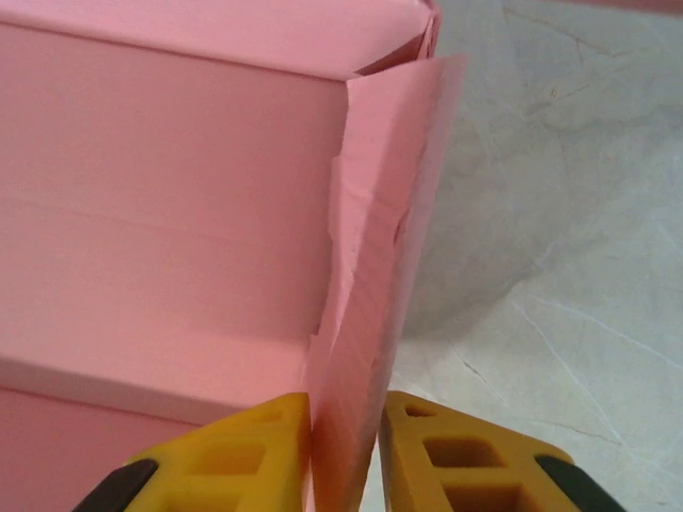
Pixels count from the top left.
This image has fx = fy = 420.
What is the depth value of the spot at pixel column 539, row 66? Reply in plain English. It's roughly 9.4 cm from the lens.
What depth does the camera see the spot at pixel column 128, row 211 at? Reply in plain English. That's 10.9 cm.
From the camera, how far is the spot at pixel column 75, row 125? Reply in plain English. Estimated at 10.5 cm.
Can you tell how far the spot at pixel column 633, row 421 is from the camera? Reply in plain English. Close to 11.3 cm.
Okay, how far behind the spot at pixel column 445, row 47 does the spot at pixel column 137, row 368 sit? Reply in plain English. Roughly 2.5 cm.
